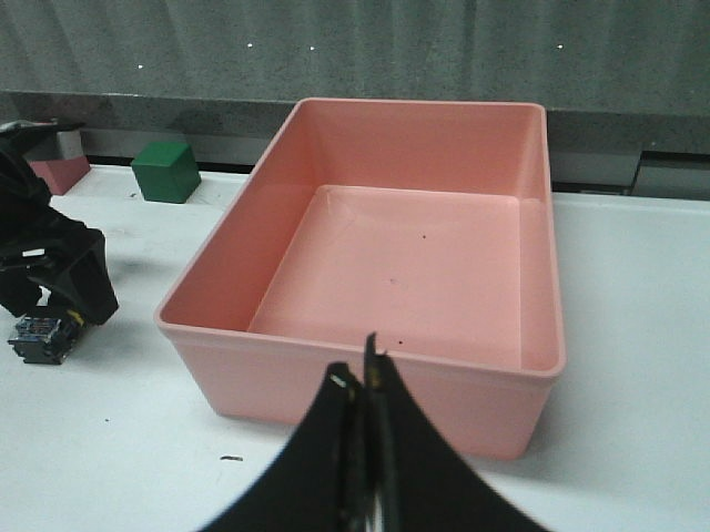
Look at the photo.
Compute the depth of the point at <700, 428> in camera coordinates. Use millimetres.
363 millimetres

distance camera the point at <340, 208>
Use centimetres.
57.7 centimetres

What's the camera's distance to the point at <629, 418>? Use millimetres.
372 millimetres

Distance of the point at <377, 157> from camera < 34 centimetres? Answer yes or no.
no

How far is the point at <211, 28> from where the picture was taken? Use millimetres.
782 millimetres

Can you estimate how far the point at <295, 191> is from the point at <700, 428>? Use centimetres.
38.2 centimetres

